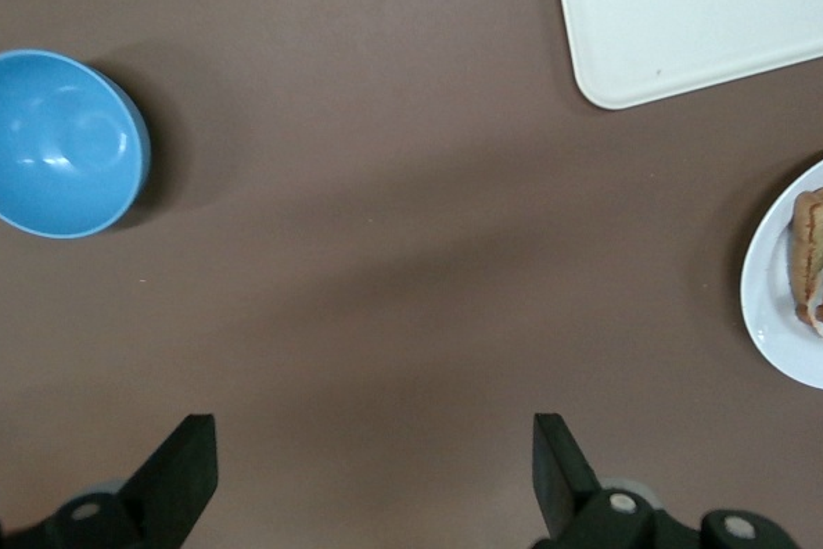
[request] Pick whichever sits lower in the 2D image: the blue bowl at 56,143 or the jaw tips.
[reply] The jaw tips are lower in the 2D image.
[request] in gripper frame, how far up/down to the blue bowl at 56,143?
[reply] The TCP, moving up or down in the gripper frame to center on the blue bowl at 56,143, needs to go 0.102 m up.
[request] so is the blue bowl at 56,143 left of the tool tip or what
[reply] Yes
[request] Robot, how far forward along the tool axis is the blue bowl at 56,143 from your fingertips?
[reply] For the fingertips to be even with the blue bowl at 56,143, the arm must advance 0.263 m.
